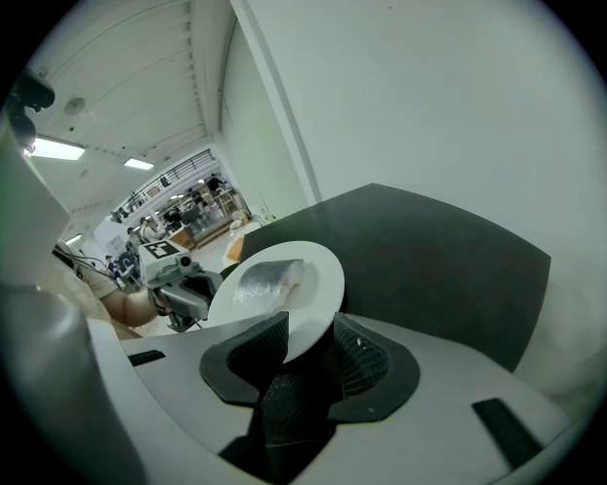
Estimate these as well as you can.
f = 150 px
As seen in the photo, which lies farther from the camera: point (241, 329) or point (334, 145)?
point (334, 145)
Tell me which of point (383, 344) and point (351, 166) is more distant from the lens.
point (351, 166)
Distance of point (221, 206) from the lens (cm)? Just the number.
405.1
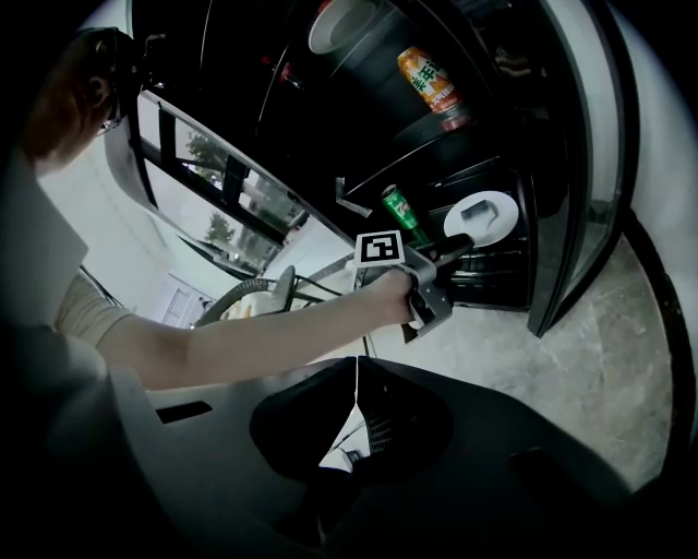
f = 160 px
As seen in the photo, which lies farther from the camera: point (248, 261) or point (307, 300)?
point (248, 261)
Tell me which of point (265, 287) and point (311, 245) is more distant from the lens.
point (311, 245)
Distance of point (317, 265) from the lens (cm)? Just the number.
127.0
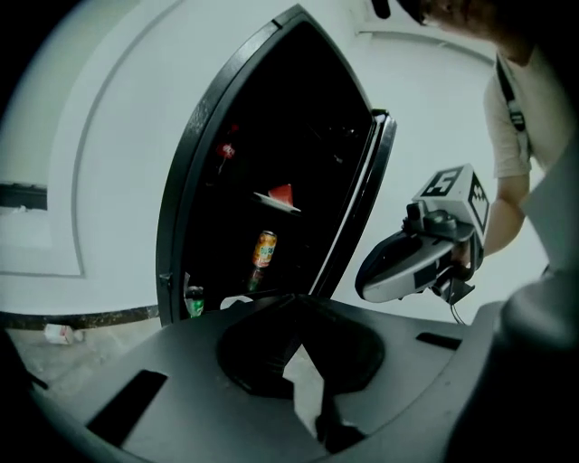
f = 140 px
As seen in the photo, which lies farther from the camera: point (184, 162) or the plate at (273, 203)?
plate at (273, 203)
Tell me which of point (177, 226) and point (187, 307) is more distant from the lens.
point (187, 307)
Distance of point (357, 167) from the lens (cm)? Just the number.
33.2
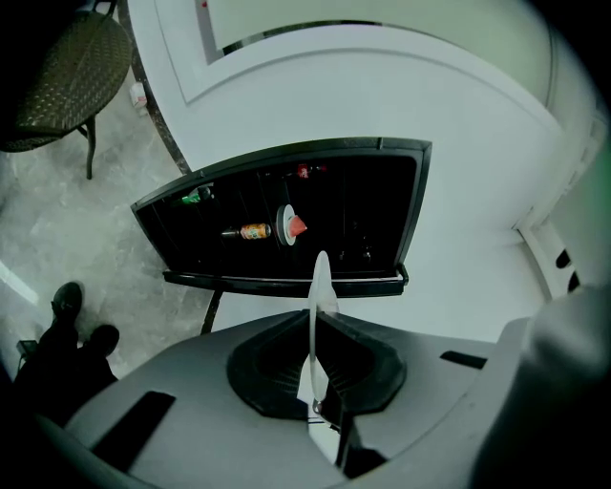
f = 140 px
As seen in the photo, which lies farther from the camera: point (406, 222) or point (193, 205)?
point (193, 205)
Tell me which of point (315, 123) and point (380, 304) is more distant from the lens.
point (380, 304)
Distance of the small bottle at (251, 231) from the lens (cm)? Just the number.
55.3
